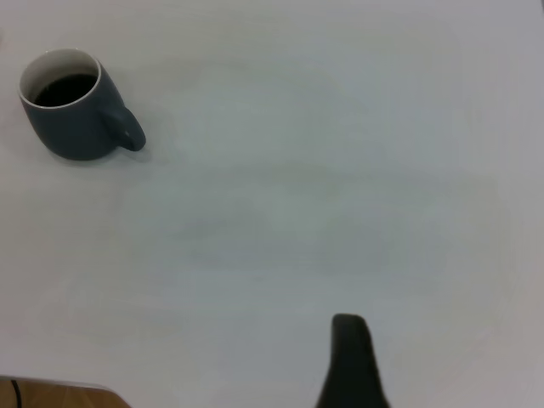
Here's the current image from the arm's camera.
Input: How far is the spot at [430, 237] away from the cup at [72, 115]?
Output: 37.7 cm.
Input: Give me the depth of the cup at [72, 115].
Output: 50.3 cm.
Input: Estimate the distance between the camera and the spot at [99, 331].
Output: 48.4 cm.
